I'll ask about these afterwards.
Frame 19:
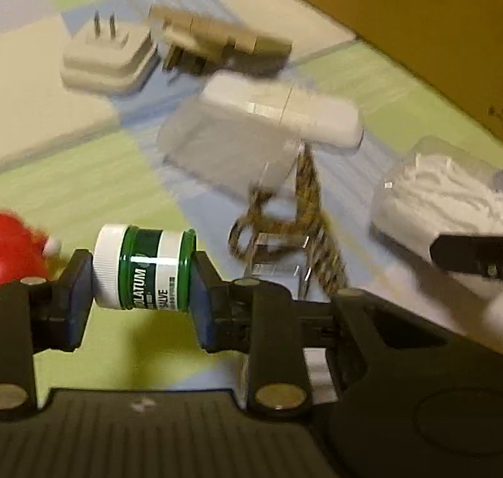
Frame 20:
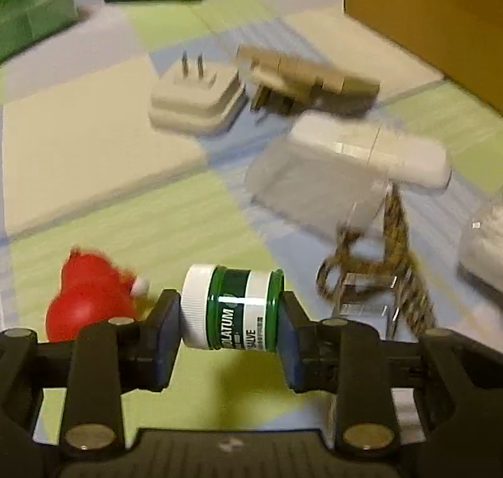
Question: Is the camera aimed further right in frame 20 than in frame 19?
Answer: no

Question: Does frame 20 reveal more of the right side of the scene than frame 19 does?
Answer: no

